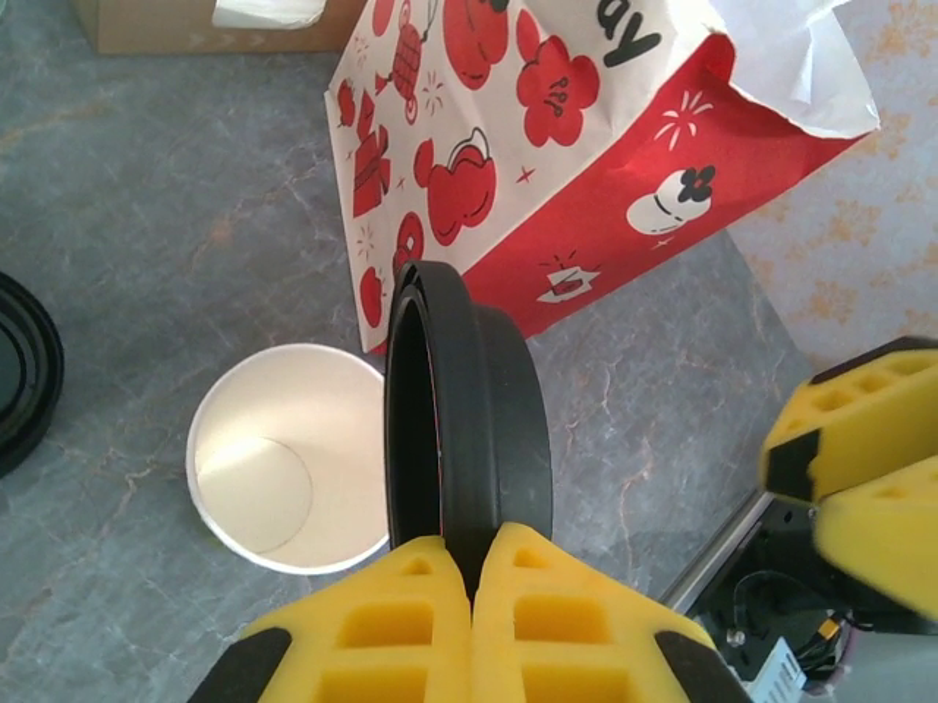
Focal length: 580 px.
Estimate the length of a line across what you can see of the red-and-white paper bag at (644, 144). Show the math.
Physical size ≈ 31.0 cm
Edge pixels: (337, 180), (879, 117)
Size in the image = √((879 - 337)² + (180 - 117)²) = 546 px
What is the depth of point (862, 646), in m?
0.557
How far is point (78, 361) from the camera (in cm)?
28.5
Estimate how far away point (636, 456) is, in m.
0.466
